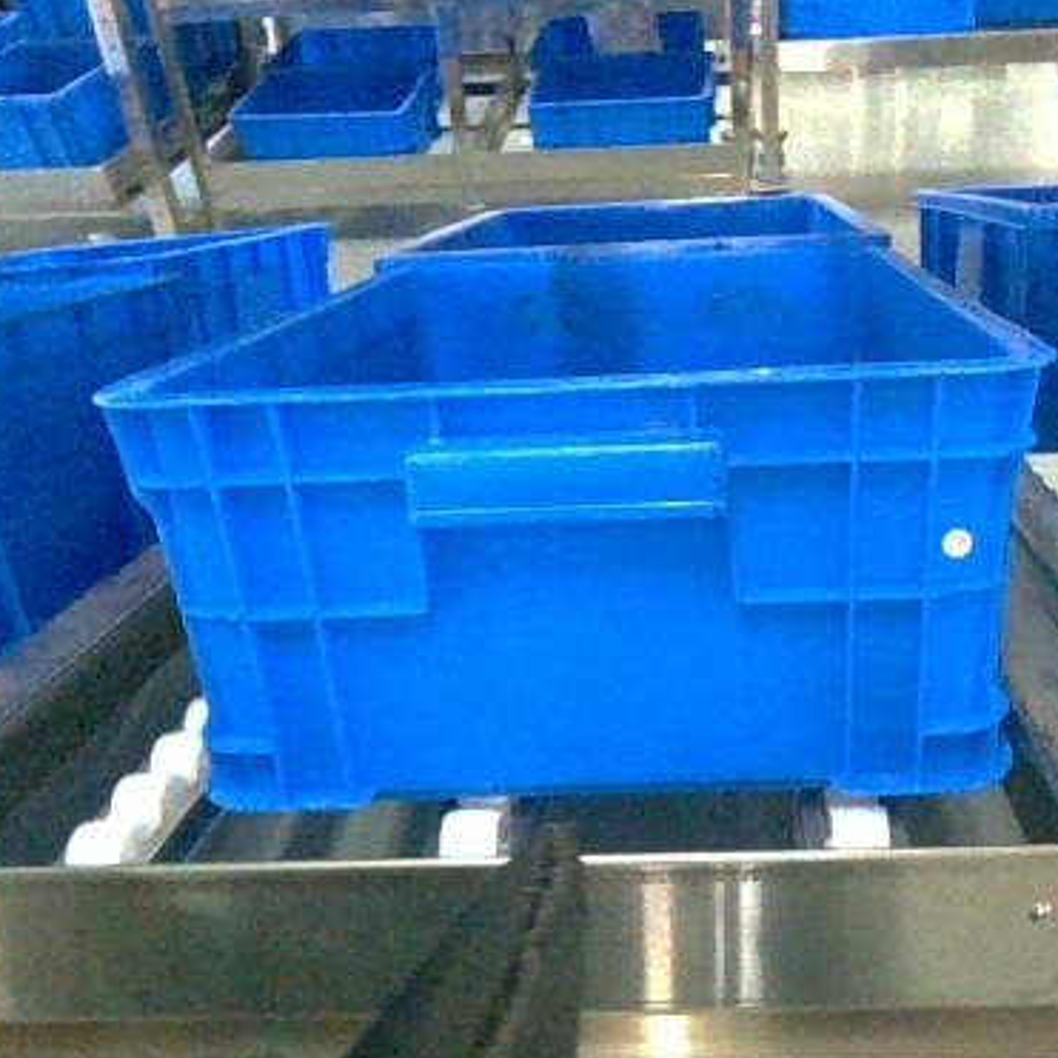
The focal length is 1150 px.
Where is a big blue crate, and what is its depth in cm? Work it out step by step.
Pixel: (645, 514)
Endpoints: (161, 536), (1008, 514)
Apparent size = √((1008 - 161)² + (536 - 514)²) = 847 px
Actual size ≈ 29.3 cm
Depth = focal length · actual size / apparent size = 1150 · 29.3 / 847 = 39.8 cm
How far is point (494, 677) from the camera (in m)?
0.419
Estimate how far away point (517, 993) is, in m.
0.078
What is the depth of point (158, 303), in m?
0.772
